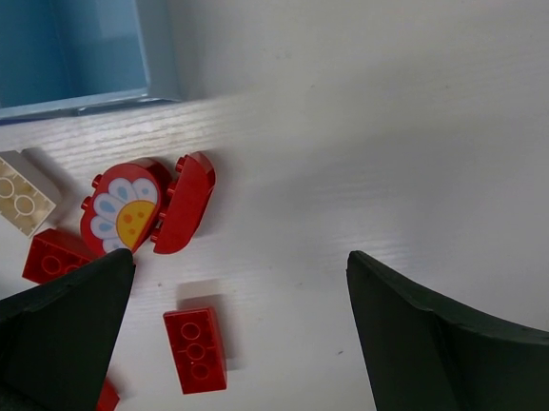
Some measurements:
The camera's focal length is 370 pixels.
After a horizontal flip of the picture, would the flat red brick located at (195, 349) sit further to the left or right than the cream brick located at (15, 191)?
A: right B: left
B
In the camera image, which way does the gripper travel when it goes straight from the cream brick located at (15, 191) over to the flat red brick located at (195, 349): right or left?
A: right B: left
A
Suppose the gripper picks items starting from the bottom of the frame and working up. Which of the flat red brick located at (195, 349) or the cream brick located at (15, 191) does it pick first?
A: the cream brick B: the flat red brick
B
